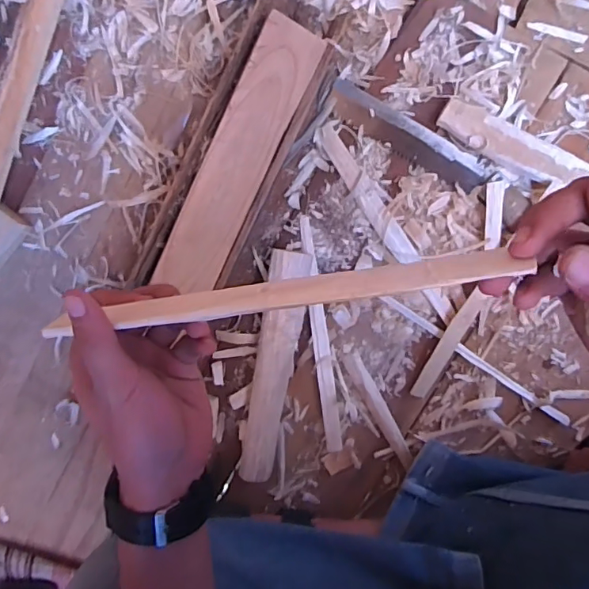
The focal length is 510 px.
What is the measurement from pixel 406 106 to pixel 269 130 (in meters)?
0.149

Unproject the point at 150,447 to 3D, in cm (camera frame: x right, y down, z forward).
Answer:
(-7.8, 8.3, 27.8)

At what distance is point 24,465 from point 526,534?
54.0 centimetres

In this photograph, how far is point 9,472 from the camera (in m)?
0.603

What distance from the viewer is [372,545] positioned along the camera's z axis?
1.546ft

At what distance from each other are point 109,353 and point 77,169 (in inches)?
14.02

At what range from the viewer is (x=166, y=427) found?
0.935ft

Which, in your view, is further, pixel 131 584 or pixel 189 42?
pixel 189 42

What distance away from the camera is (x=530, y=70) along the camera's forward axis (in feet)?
1.708

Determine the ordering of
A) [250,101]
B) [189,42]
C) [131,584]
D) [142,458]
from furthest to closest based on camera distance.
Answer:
1. [189,42]
2. [250,101]
3. [131,584]
4. [142,458]

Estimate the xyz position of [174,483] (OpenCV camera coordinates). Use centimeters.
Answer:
(-6.9, 10.9, 29.6)

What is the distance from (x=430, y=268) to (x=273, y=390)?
0.347 metres

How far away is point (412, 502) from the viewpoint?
1.768 ft

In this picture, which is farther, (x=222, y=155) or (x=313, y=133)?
(x=313, y=133)

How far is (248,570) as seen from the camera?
0.426 m

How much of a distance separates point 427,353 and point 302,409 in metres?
0.152

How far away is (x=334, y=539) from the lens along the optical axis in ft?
1.534

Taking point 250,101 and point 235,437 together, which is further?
point 235,437

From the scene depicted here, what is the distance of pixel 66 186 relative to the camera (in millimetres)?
555

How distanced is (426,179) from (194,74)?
266 mm

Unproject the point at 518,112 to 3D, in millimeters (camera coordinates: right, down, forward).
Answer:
(227, -185, 521)

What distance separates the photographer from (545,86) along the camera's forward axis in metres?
0.523

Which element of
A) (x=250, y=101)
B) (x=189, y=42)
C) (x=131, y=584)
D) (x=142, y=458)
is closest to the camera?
(x=142, y=458)
